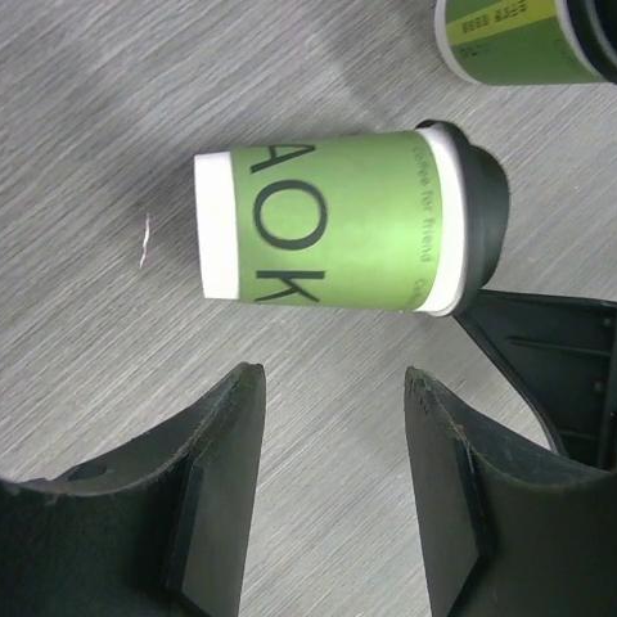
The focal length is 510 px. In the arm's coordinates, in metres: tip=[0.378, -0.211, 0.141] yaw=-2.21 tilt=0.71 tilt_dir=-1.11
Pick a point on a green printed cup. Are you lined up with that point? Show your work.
Green printed cup: pixel (364, 221)
Spot straight below the gripper: (270, 313)
Gap right in the image ≈ 0.032 m
Gap up in the image ≈ 0.040 m
Image right, in the arm's axes = (cos(yaw), sin(yaw)) = (cos(-2.21), sin(-2.21)) = (-0.597, -0.803)
Image up, in the arm's axes = (-sin(yaw), cos(yaw)) = (0.803, -0.597)
Move = gap right × image right + gap up × image up = 0.032 × (-0.597, -0.803) + 0.040 × (0.803, -0.597) = (0.013, -0.050) m
New position = tip + move = (0.378, -0.211) + (0.013, -0.050) = (0.391, -0.261) m
Length of the move = √(0.013² + (-0.050)²) = 0.052 m
Lined up (within 0.02 m)? 0.052 ≥ 0.02, so no
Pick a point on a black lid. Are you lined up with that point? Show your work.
Black lid: pixel (485, 180)
Spot straight below the gripper: (270, 313)
Gap right in the image ≈ 0.084 m
Gap up in the image ≈ 0.055 m
Image right, in the arm's axes = (cos(yaw), sin(yaw)) = (cos(-2.21), sin(-2.21)) = (-0.597, -0.803)
Image up, in the arm's axes = (-sin(yaw), cos(yaw)) = (0.803, -0.597)
Move = gap right × image right + gap up × image up = 0.084 × (-0.597, -0.803) + 0.055 × (0.803, -0.597) = (-0.006, -0.100) m
New position = tip + move = (0.378, -0.211) + (-0.006, -0.100) = (0.372, -0.311) m
Length of the move = √((-0.006)² + (-0.100)²) = 0.100 m
Lined up (within 0.02 m)? 0.100 ≥ 0.02, so no
